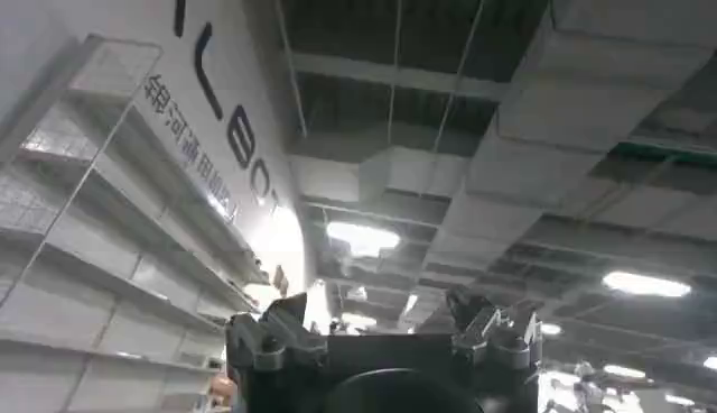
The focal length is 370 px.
In camera coordinates, point [340, 124] has a depth of 5.16 meters.
